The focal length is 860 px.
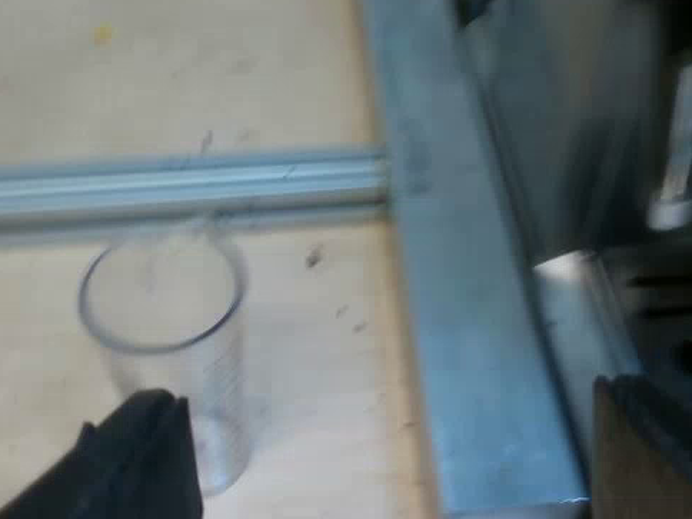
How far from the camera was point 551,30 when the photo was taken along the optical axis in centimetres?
34.6

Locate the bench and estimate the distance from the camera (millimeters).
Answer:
[77, 62], 532 millimeters

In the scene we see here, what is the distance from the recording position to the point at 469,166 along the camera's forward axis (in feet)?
1.35

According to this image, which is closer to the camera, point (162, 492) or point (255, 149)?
point (162, 492)

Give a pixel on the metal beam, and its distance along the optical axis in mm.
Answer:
[435, 319], 354 mm

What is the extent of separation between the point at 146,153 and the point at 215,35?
0.11 m

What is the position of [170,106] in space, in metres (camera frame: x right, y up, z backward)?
(-0.102, 0.089, -0.509)

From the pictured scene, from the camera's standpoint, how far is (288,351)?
0.40 m

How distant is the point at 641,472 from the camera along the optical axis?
0.320ft

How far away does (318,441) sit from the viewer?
37.4 centimetres

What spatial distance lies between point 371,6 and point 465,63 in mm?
71

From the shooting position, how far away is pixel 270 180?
0.43 meters

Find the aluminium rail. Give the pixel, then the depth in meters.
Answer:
(163, 188), 0.430 meters

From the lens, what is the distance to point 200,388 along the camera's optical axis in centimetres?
29.3

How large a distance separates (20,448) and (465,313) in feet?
0.64

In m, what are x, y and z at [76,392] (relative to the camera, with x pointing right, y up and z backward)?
(-0.118, -0.059, -0.388)

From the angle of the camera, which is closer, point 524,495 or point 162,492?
point 162,492

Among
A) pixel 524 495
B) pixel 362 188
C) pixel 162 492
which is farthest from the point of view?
pixel 362 188

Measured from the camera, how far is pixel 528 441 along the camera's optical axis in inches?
12.55

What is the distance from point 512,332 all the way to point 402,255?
60 millimetres
